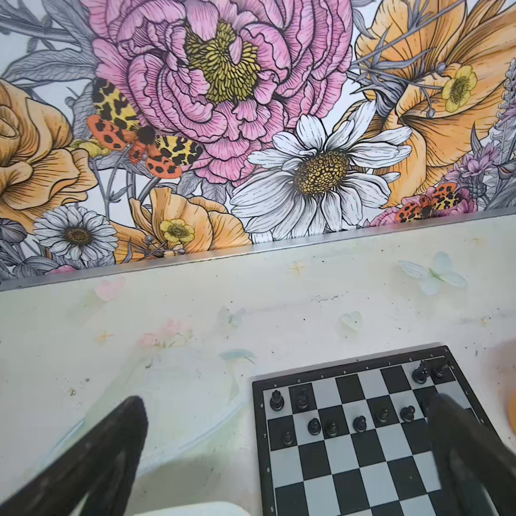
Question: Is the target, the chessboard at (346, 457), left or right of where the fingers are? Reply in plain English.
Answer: Right.

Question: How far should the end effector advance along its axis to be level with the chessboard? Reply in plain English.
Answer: It's 5.2 inches.

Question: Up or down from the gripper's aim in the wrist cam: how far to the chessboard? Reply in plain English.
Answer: Around 10.1 inches down, I think.

